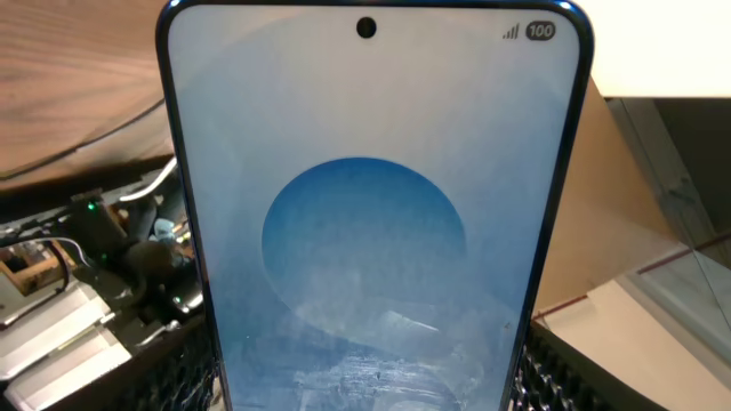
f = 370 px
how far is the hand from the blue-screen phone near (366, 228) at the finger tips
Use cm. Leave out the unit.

3.5

